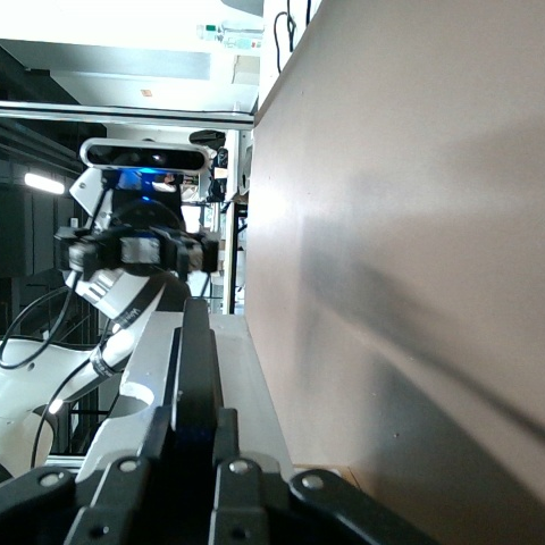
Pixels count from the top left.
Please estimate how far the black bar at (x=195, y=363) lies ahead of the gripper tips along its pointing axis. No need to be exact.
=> Around 3 cm
